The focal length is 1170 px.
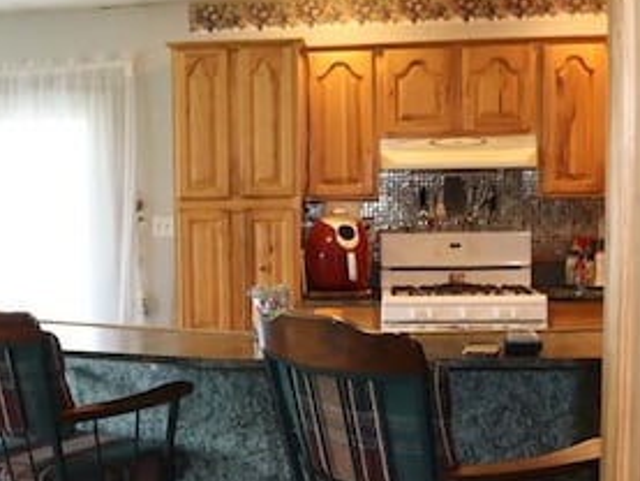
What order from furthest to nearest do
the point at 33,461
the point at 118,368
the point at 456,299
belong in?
the point at 456,299, the point at 118,368, the point at 33,461

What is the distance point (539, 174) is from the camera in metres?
6.04

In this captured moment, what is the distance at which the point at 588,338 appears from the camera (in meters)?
2.98

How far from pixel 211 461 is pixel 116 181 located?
3445mm

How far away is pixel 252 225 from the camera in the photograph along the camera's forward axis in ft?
19.1

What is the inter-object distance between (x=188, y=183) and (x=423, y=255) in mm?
1311

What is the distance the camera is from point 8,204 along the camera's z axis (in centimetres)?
630

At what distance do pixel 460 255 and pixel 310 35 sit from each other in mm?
1377

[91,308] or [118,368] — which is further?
[91,308]

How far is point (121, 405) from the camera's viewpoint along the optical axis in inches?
99.7

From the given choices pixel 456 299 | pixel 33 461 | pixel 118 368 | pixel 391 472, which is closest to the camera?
pixel 391 472

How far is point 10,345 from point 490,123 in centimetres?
388

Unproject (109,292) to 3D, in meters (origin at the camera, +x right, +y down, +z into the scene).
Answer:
(-1.13, 0.28, 6.23)

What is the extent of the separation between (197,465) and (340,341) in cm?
119

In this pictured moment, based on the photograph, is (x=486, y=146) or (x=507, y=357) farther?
(x=486, y=146)

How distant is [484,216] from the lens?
6.30 m

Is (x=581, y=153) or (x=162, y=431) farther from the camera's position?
(x=581, y=153)

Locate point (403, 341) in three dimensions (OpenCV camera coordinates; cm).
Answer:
(13, 16, 190)

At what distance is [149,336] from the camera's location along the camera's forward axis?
329 cm

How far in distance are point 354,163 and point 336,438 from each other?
4.05m

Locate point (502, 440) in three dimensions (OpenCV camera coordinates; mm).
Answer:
(424, 470, 2811)

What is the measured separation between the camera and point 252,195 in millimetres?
5815

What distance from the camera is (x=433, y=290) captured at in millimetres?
6094
